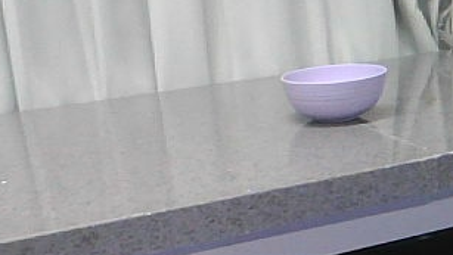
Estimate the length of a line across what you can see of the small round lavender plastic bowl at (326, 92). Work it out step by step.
True size ≈ 11.7 cm
Opposite edges: (285, 92), (381, 92)
Apparent size = 381 - 285 = 96 px
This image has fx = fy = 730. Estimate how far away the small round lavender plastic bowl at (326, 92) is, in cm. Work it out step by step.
Distance from the camera = focal length · true size / apparent size = 730 · 11.7 / 96 = 89.0 cm
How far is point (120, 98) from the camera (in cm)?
122.7
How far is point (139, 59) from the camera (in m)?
1.253
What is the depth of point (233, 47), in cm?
131.0
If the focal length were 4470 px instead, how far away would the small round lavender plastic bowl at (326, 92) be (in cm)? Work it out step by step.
Distance from the camera = focal length · true size / apparent size = 4470 · 11.7 / 96 = 544.8 cm
